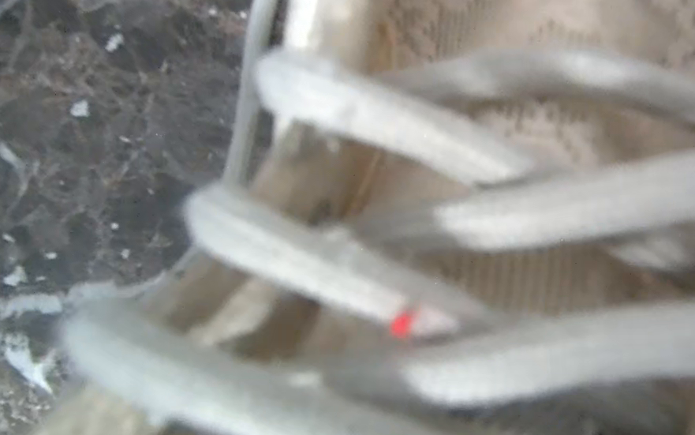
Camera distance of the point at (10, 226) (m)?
About 0.177 metres
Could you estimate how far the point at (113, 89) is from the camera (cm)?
About 15.5 centimetres
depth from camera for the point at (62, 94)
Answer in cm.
About 16.3 centimetres
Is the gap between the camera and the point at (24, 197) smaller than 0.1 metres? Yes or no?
No
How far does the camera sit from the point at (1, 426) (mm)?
About 187 millimetres
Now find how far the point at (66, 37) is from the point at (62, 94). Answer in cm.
About 1.4 centimetres
